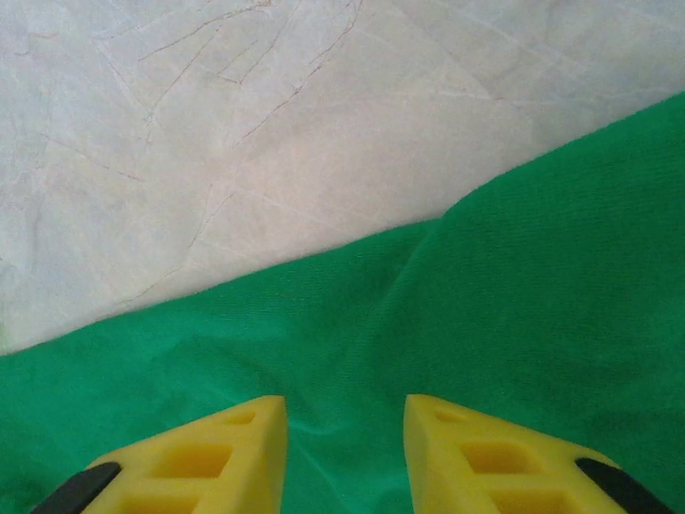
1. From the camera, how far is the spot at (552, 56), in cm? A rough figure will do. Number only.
8
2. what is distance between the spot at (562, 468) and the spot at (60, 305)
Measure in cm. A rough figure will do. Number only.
23
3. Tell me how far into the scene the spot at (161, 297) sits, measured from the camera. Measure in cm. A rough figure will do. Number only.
17
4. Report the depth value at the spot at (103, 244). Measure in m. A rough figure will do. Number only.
0.18
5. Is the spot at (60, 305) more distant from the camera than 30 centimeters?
no
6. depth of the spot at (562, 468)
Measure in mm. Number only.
60
